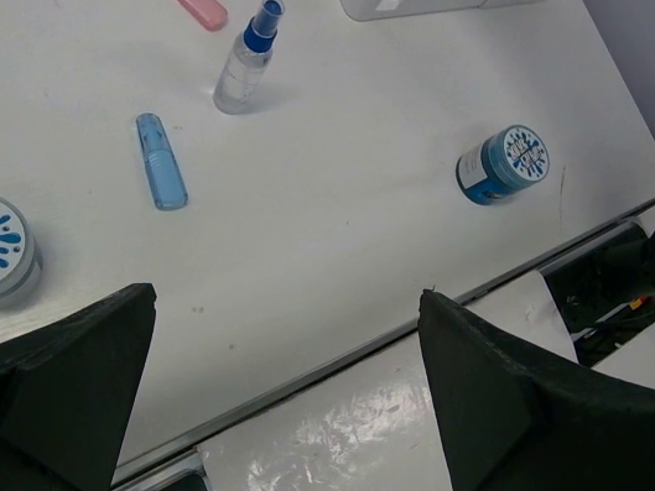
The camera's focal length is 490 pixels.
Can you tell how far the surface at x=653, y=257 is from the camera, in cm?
51.0 centimetres
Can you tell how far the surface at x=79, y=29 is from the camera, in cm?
40.2 centimetres
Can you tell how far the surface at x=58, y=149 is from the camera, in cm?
37.0 centimetres
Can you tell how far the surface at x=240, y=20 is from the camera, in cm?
47.3 centimetres
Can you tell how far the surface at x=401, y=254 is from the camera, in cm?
48.3 centimetres
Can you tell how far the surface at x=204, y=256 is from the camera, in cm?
39.9 centimetres
